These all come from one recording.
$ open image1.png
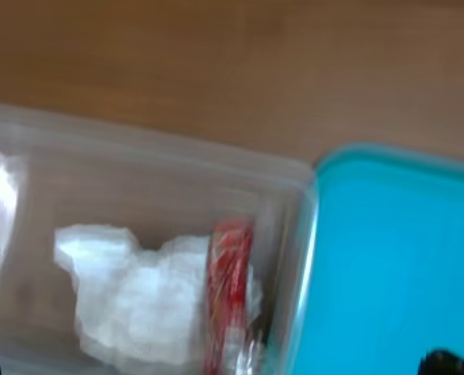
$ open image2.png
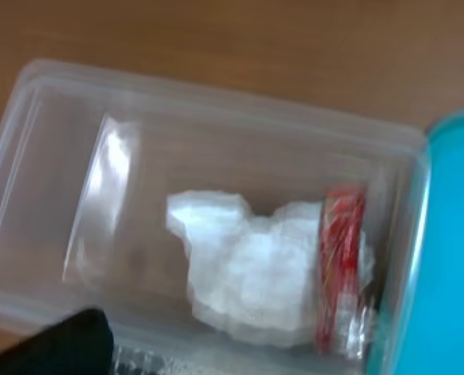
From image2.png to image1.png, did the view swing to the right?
Yes
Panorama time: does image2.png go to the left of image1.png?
Yes
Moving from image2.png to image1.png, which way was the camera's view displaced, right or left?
Right
